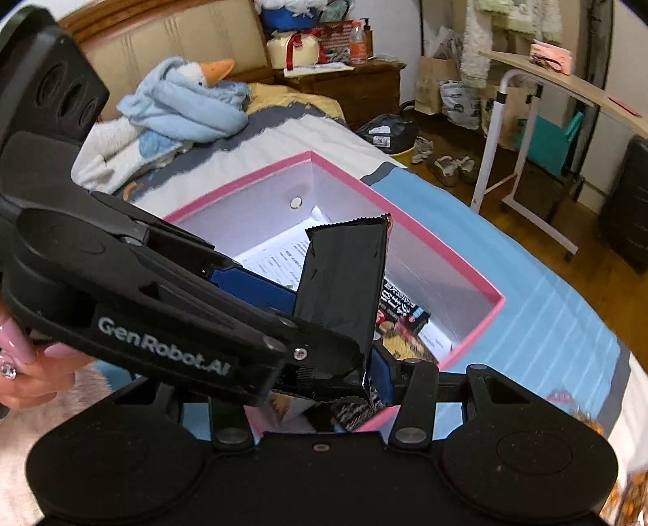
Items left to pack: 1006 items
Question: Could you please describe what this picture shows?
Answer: A black hand-held gripper holds a small dark packet over an open pink-edged box on a bed, with a bedside cabinet and a wheeled table in the background.

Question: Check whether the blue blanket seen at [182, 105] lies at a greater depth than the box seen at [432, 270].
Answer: Yep.

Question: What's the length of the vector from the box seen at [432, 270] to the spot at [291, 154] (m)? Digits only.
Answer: 0.435

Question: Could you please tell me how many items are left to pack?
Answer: 1006 items

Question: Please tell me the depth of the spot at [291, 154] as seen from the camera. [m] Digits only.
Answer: 0.585

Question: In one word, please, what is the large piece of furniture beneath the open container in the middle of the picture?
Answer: Bed

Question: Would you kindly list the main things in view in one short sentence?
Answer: There is a gripper, a dark packet, an open box, a bed, a plush toy, a bedside cabinet, a table with white legs, shoes and bags.

